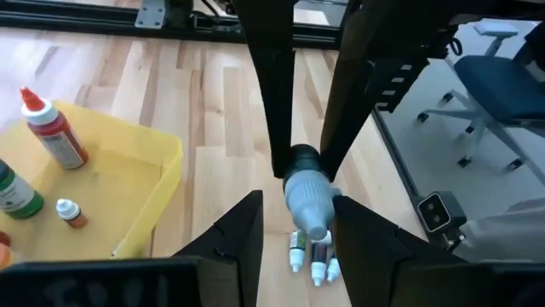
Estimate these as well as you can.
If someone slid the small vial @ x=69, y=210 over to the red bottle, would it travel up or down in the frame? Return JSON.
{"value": "up"}
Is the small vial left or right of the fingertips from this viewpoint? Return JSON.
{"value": "left"}
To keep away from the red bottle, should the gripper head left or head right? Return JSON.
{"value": "right"}
